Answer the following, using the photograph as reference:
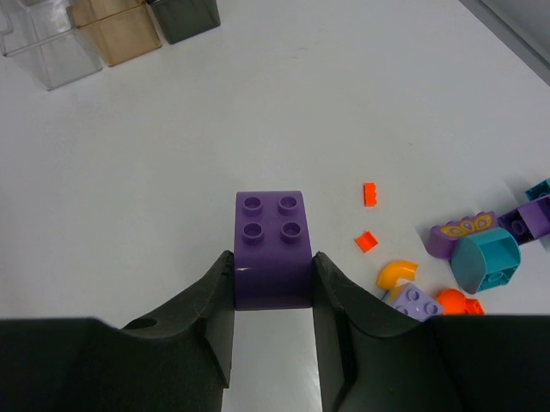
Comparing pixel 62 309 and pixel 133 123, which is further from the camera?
pixel 133 123

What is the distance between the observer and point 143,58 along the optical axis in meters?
0.427

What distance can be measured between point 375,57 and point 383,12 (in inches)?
3.01

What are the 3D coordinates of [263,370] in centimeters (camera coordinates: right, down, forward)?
(-1.4, 14.7, 30.4)

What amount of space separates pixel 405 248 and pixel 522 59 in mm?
294

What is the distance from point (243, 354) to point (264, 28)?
15.28 inches

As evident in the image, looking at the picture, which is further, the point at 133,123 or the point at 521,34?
the point at 521,34

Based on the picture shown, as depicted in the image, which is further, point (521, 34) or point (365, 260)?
point (521, 34)

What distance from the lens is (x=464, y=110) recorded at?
1.259ft

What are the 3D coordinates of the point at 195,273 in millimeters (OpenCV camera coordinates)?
(-83, 65, 336)

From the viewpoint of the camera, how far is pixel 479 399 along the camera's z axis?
0.104ft

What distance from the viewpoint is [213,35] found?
435mm

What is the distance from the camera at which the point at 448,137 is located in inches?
14.68

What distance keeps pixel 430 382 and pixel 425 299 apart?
239 millimetres

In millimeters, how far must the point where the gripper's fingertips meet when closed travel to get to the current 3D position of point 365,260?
206

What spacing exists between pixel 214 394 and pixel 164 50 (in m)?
0.444

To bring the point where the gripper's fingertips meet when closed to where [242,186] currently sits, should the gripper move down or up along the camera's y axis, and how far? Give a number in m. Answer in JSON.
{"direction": "up", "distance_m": 0.046}

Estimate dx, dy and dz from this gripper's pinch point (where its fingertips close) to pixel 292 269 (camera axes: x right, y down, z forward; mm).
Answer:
(7, 1, -16)

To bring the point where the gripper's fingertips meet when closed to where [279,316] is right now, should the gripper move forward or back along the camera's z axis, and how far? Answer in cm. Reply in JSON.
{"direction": "forward", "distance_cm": 17.0}

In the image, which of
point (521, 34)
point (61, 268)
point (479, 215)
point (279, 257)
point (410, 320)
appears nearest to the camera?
point (410, 320)

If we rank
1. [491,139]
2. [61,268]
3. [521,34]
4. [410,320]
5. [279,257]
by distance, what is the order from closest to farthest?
[410,320], [279,257], [61,268], [491,139], [521,34]

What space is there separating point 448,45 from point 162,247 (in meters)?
0.414

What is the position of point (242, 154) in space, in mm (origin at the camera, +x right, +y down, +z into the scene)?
(-41, -59, 376)

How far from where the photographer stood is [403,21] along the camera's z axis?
0.430 metres

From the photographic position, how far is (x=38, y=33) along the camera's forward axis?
0.441m

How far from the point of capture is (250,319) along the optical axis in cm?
31.9

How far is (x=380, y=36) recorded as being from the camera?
42.4 cm
